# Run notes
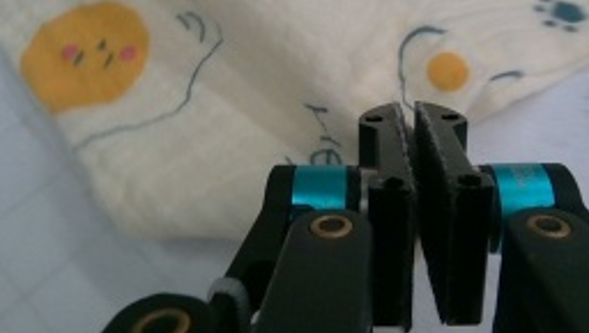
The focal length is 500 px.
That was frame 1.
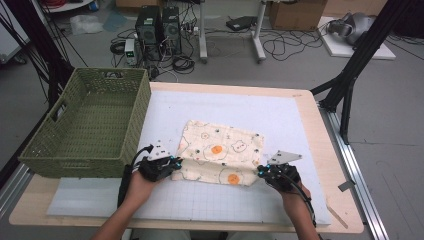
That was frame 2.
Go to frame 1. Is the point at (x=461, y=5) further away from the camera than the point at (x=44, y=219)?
Yes.
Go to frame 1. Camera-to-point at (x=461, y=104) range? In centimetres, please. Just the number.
13.1
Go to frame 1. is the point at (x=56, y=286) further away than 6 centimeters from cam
Yes.
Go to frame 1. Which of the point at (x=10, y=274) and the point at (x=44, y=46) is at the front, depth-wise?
point at (x=10, y=274)
